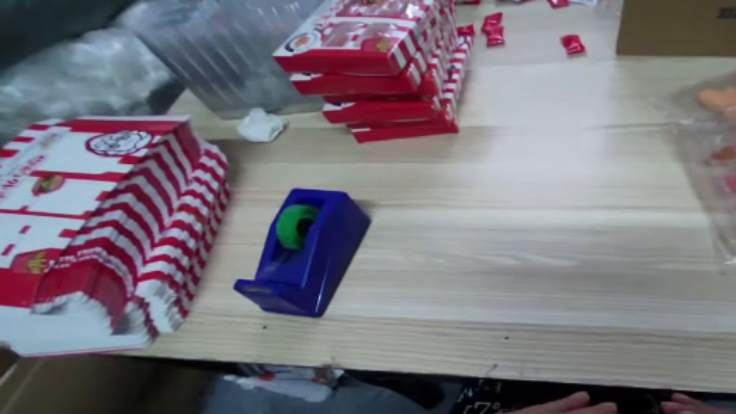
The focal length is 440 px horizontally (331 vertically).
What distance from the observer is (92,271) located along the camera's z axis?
0.438 meters

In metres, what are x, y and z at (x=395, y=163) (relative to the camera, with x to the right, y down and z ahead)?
(0.035, -0.069, 0.569)

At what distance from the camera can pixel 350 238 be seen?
47.1 centimetres

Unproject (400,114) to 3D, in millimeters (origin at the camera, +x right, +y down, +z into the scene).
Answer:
(40, -135, 533)

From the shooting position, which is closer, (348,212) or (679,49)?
(348,212)

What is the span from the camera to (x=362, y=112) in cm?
54.5

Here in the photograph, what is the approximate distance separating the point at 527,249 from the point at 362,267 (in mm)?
170

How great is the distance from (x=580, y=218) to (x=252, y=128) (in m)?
0.453

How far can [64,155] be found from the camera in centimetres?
52.2

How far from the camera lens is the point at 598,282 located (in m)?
0.363

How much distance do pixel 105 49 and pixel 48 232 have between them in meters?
0.610

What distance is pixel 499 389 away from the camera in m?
0.406

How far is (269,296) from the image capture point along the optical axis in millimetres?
407

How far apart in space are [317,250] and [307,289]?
0.048 metres

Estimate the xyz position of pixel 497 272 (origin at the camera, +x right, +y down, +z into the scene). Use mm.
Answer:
(121, 82, 410)

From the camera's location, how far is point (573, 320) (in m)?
0.346

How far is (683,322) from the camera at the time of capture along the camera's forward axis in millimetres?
308

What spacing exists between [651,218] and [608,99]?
253 millimetres

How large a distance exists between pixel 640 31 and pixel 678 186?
295 mm
